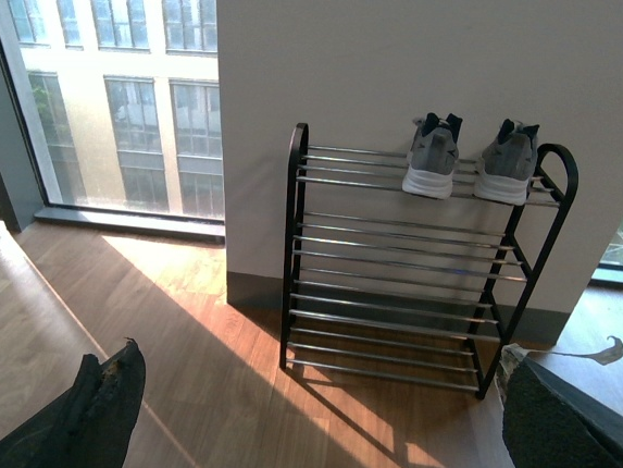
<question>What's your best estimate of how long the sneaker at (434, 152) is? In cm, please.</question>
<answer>12.4</answer>
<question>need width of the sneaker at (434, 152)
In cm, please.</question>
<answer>7.5</answer>
